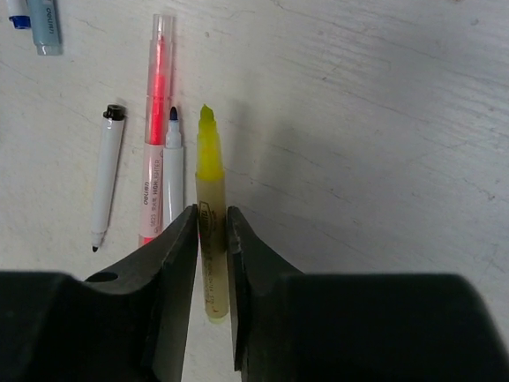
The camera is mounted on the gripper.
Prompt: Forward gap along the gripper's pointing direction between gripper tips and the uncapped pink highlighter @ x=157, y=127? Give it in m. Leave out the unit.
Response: 0.031

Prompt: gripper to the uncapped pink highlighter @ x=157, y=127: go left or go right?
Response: left

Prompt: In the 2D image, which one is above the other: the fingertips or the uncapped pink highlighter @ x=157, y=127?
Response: the uncapped pink highlighter @ x=157, y=127

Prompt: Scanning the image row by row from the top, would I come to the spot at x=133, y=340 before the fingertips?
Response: no

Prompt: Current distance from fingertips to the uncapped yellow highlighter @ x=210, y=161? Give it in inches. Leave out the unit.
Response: 1.2

